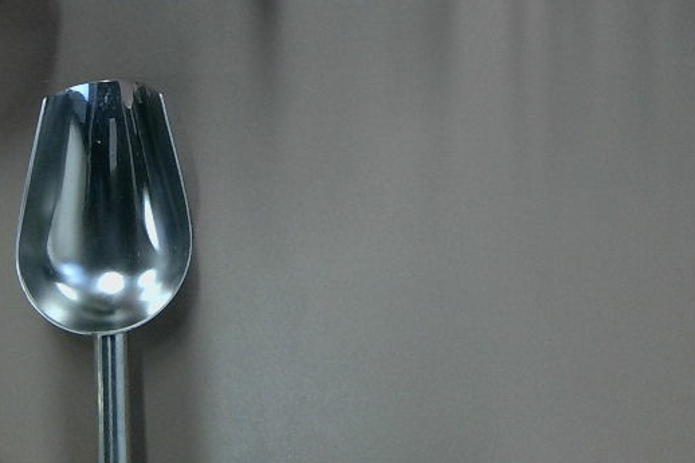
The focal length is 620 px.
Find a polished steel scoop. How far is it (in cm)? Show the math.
Pixel: (105, 219)
Edges: (20, 280), (183, 280)
Size in pixels = 183 - 20 = 163 px
Real size ≈ 9.0 cm
Depth = focal length × real size / size in pixels = 620 × 9.0 / 163 = 34.2 cm
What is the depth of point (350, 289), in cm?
39.2
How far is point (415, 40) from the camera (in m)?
0.392
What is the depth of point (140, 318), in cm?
34.3
